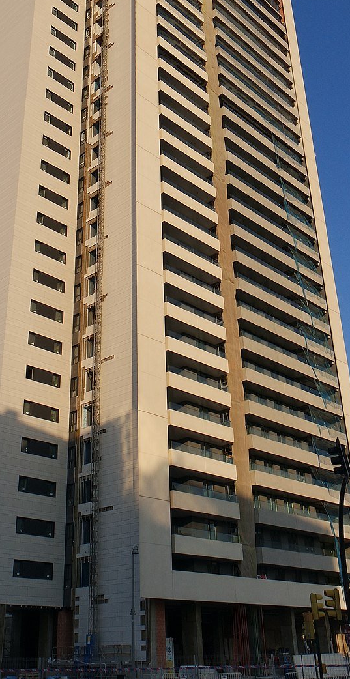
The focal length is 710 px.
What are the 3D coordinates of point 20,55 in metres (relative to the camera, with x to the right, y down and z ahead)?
(-13.59, -25.05, 60.10)

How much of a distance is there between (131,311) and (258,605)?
22.9 m

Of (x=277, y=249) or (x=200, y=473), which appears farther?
(x=277, y=249)

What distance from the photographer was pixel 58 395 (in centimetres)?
5147

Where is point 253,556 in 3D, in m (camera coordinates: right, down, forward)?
(5.56, 15.48, 52.10)

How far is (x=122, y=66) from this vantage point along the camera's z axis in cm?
5807

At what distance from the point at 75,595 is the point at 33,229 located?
2632 centimetres

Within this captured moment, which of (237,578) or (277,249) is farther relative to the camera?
(277,249)

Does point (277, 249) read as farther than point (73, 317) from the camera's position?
Yes

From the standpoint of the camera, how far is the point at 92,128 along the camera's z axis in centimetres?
5984

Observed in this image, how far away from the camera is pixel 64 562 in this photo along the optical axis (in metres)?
48.8

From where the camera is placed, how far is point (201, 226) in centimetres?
6017

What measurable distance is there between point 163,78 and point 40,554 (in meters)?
40.6

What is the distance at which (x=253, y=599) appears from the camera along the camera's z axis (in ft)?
165

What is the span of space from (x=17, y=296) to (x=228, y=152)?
85.2ft

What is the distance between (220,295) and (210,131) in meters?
16.8

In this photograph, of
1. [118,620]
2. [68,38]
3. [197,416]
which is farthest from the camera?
[68,38]

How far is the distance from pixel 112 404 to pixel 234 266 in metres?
20.0

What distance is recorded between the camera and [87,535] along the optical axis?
46.8 m

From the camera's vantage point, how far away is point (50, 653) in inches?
1912

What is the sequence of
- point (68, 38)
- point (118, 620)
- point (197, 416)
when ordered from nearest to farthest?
point (118, 620)
point (197, 416)
point (68, 38)

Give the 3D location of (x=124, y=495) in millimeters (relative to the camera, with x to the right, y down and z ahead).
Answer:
(-3172, 9638, 44517)

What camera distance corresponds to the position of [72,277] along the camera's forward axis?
5543 cm
